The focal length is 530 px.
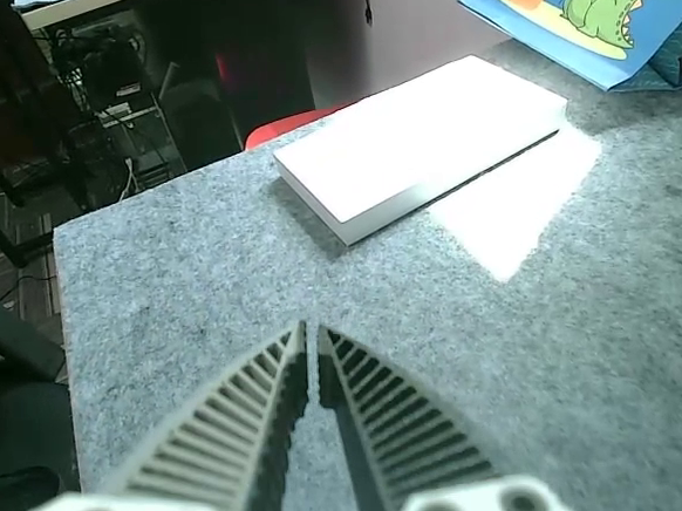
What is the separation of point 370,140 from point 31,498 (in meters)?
0.516

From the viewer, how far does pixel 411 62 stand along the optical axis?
1012 millimetres

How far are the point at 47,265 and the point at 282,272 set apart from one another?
1.345 m

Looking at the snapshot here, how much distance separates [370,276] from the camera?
12.47 inches

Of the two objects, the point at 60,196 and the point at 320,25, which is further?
the point at 60,196

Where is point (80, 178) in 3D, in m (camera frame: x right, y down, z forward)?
(-0.793, -0.234, 1.628)

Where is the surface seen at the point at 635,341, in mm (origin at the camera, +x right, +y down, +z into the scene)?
(143, 42, 256)

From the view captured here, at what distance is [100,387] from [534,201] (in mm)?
281

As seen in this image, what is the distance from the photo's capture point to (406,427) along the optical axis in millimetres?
96

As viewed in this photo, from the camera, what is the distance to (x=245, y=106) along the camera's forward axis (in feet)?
3.648

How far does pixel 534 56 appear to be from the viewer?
457 mm

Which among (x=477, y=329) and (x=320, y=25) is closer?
(x=477, y=329)

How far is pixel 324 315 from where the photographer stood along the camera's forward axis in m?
0.302

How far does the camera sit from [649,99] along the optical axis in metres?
0.387

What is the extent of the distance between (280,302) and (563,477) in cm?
17.1

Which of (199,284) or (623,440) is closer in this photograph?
(623,440)

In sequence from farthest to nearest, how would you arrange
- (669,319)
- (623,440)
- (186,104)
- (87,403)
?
(186,104) → (87,403) → (669,319) → (623,440)

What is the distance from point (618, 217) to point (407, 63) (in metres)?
0.795

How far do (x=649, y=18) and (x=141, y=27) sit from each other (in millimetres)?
1719

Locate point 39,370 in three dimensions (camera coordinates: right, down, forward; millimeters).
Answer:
(-376, 144, 670)

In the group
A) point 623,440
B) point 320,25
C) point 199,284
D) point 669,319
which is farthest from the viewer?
point 320,25

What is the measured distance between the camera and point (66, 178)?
62.14 inches

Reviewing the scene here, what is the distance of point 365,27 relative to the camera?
3.598 ft
